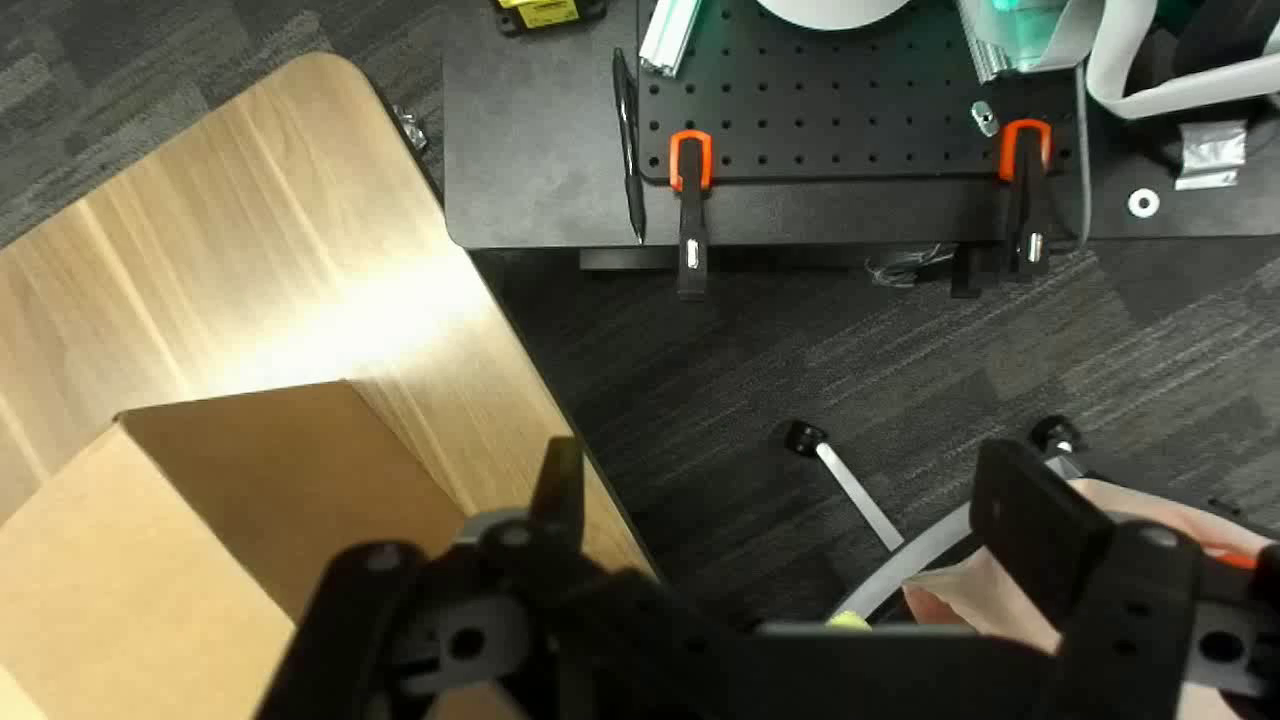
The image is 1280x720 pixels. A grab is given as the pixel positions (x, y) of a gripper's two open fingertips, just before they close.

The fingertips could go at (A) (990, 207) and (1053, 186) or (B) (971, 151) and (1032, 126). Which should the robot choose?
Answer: A

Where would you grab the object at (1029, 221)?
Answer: [[991, 200], [1052, 201]]

